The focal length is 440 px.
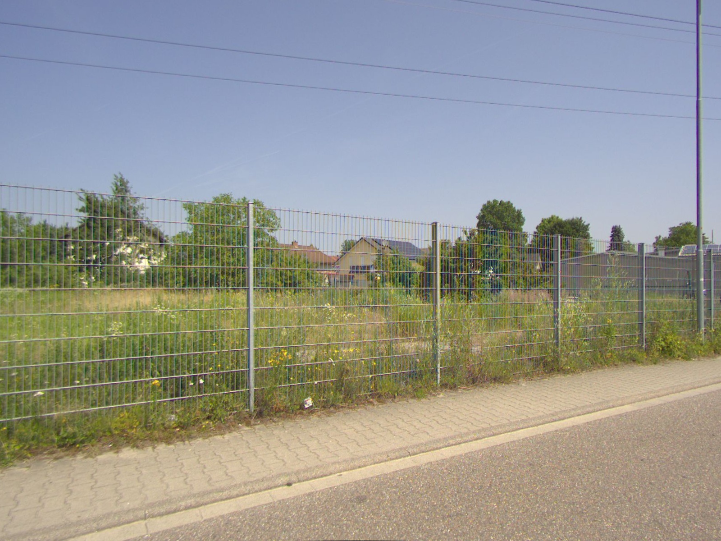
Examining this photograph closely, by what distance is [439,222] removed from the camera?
19.6 feet

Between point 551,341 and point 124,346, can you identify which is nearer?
point 124,346

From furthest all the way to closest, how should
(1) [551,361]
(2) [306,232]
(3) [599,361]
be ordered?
(3) [599,361], (1) [551,361], (2) [306,232]

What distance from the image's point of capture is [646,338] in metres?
8.43

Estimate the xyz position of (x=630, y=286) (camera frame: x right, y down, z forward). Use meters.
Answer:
(5.06, 0.29, 8.32)

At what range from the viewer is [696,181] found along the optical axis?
913cm

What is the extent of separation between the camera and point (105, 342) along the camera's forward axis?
5131 millimetres

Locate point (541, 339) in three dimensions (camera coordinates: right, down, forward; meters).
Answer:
(3.37, 1.23, 8.25)

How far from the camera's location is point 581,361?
282 inches

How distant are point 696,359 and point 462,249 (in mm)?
9846

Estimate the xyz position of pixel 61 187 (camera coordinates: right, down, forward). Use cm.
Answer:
(-253, -68, 376)

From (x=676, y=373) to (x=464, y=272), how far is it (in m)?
10.9

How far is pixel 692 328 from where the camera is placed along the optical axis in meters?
8.73

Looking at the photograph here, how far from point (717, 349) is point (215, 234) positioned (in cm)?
2474

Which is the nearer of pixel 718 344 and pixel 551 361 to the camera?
pixel 551 361

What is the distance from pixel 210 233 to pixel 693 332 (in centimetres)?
2577

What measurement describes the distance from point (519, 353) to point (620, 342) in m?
2.78

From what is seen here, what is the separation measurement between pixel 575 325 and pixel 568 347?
2.51 feet

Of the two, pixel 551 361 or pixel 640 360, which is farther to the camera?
pixel 640 360

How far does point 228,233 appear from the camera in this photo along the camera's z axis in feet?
89.1

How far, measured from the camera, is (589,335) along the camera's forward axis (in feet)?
25.5

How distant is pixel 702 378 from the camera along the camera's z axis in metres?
6.54

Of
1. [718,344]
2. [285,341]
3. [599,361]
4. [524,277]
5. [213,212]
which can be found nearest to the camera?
[285,341]
